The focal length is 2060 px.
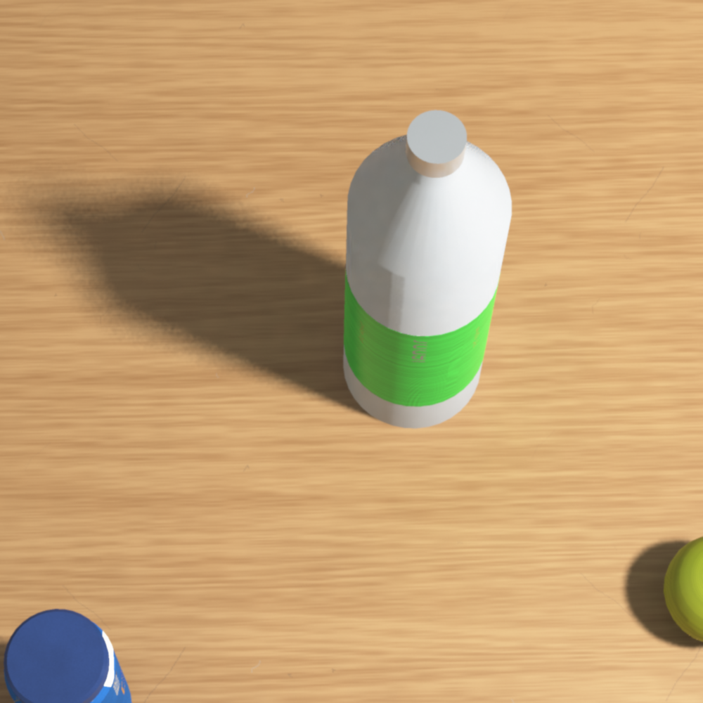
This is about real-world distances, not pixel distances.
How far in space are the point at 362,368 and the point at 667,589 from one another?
225 millimetres

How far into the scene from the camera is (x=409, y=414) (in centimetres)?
127.4

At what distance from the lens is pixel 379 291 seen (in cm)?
111.6

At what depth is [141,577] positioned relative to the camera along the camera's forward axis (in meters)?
1.260

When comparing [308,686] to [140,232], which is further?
[140,232]

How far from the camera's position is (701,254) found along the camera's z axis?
134.5cm

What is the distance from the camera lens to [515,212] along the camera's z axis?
1.354 meters

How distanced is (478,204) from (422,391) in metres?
0.200

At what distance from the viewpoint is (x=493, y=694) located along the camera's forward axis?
4.055 ft

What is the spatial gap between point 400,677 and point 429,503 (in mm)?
111

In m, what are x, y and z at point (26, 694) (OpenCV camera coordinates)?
(-0.174, 0.184, 1.103)

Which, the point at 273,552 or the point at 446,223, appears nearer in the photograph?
the point at 446,223

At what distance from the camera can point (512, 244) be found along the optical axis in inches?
52.99

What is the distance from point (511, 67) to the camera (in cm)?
139.4

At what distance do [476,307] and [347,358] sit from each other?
14.7 centimetres

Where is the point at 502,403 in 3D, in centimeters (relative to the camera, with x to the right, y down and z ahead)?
(9.6, 3.3, 130.5)

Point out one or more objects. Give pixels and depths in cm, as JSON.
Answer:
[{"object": "jar", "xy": [62, 661], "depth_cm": 110.9}]

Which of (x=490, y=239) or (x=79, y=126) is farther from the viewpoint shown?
(x=79, y=126)
